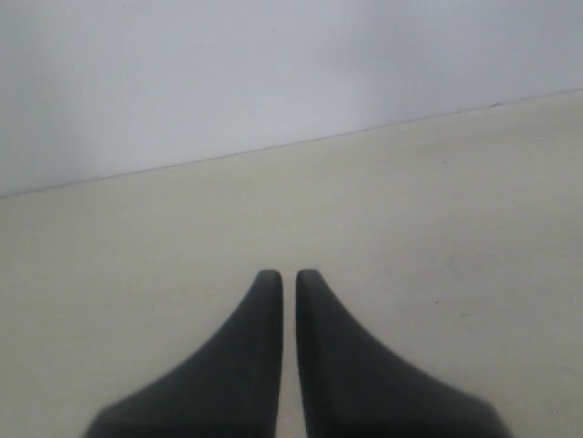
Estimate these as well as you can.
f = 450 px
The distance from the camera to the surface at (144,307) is 42.7 cm.
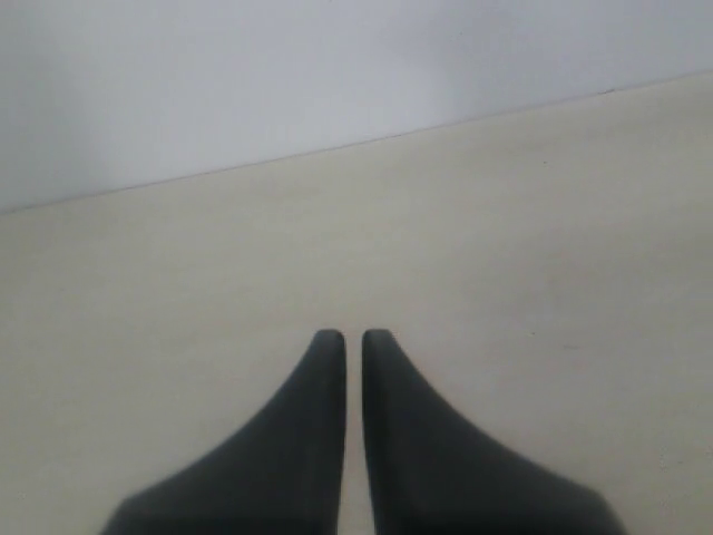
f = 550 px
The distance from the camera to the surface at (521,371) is 34.5 cm.
